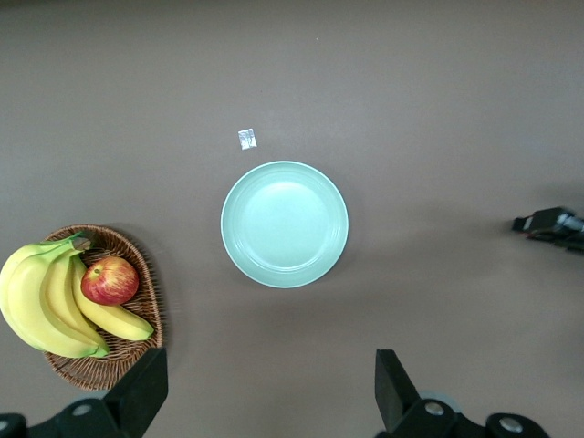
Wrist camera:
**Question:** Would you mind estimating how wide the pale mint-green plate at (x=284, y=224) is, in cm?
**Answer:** 19.9 cm

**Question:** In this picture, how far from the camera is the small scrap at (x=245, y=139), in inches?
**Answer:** 22.1 in

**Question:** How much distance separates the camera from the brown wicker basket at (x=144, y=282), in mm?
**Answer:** 570 mm

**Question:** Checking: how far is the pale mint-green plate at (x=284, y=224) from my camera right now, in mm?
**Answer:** 567 mm

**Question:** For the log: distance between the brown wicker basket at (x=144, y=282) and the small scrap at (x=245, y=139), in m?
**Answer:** 0.283 m

